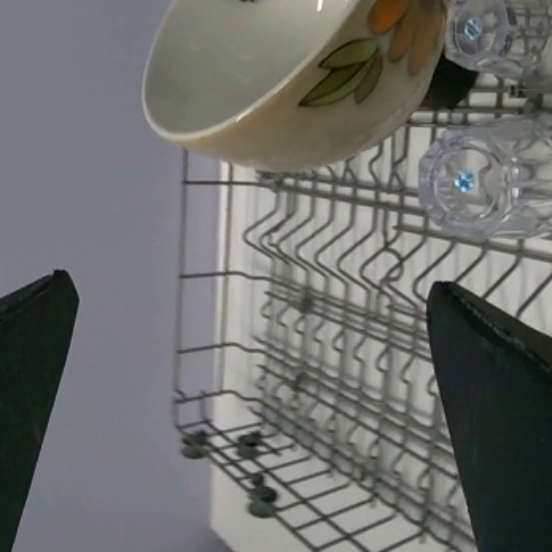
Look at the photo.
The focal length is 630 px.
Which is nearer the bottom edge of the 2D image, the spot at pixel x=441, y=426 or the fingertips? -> The spot at pixel x=441, y=426
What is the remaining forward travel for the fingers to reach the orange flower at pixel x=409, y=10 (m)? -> Approx. 0.073m
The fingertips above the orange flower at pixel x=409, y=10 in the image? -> No
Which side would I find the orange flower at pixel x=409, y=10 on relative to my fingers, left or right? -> Right
